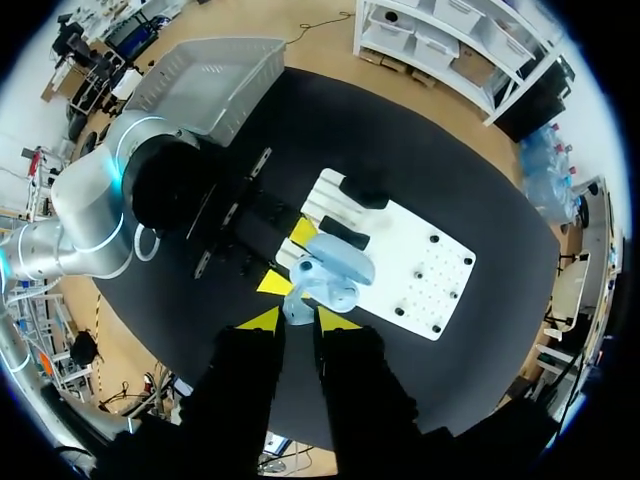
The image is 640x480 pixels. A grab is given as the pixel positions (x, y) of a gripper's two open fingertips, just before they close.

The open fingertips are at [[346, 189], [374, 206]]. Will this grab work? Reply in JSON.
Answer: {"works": false, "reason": "too_narrow"}

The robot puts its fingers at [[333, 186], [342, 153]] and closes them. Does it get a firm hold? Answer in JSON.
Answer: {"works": false, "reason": "finger_hits_object"}

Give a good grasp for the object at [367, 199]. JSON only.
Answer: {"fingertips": [[354, 212], [367, 184]]}

